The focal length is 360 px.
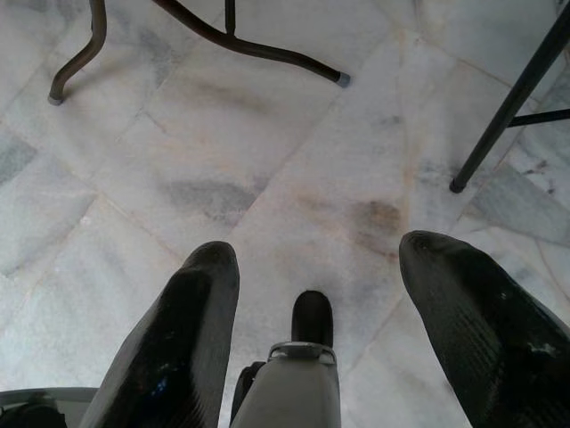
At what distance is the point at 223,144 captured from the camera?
721 mm

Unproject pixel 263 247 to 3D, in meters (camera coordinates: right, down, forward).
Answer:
(-0.041, 0.067, 0.677)

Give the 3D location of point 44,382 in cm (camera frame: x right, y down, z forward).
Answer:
(-45.8, 32.4, 68.5)

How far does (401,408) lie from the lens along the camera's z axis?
1.998ft

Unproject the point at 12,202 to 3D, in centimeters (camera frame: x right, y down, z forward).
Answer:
(-58.2, -2.0, 76.4)

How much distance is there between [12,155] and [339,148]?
0.709m

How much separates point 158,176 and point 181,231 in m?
0.125

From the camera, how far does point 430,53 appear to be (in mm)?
707

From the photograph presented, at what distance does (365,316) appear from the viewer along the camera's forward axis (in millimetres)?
638

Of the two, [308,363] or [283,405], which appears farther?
[308,363]

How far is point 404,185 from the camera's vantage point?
66.9cm

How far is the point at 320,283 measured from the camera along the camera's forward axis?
0.655 m

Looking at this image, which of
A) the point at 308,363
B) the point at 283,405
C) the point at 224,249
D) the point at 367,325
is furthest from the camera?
the point at 367,325

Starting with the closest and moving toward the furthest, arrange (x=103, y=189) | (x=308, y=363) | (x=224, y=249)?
(x=224, y=249), (x=308, y=363), (x=103, y=189)

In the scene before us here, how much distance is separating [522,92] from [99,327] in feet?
2.577

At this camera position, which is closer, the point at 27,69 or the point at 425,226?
the point at 425,226

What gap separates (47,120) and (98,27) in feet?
1.039

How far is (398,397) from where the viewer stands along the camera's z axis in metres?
0.612

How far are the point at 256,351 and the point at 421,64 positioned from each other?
24.85 inches

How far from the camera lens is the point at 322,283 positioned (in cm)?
65.5

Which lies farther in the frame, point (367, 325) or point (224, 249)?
point (367, 325)

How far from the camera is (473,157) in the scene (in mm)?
565

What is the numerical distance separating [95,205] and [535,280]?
2.763 ft
